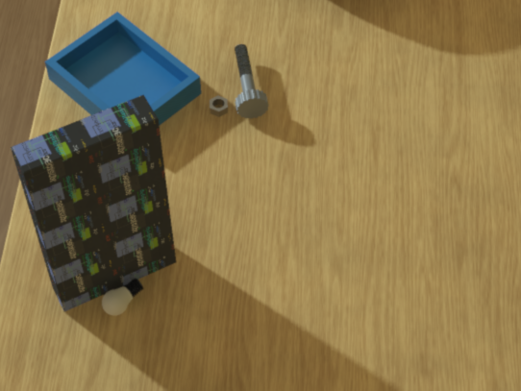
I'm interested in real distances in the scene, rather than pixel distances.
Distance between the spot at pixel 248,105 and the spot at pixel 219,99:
3.3 cm
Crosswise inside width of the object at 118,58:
7.3 cm
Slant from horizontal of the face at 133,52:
1°
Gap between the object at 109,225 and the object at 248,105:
13.9 cm
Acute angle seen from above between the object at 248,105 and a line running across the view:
81°
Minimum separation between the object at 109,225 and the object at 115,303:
0.4 cm
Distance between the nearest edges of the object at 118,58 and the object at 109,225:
10.2 cm
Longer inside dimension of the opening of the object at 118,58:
9.8 cm
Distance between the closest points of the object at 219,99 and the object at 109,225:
13.7 cm
